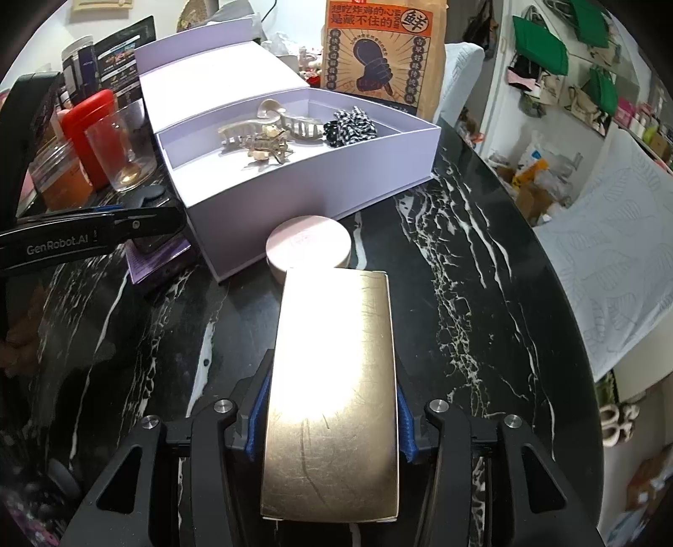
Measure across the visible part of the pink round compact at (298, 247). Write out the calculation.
Real span ≈ 5.0 cm
Opposite edges: (266, 256), (349, 234)
Span in the image = √((349 - 266)² + (256 - 234)²) = 86 px
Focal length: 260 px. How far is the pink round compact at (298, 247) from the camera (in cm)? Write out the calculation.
Distance from the camera = focal length · real span / span in the image = 260 · 5.0 / 86 = 15.1 cm
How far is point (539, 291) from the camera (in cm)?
15.3
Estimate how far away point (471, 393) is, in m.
0.115
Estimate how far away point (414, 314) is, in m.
0.144
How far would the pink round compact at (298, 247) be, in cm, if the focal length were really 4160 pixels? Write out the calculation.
Distance from the camera = focal length · real span / span in the image = 4160 · 5.0 / 86 = 241.9 cm
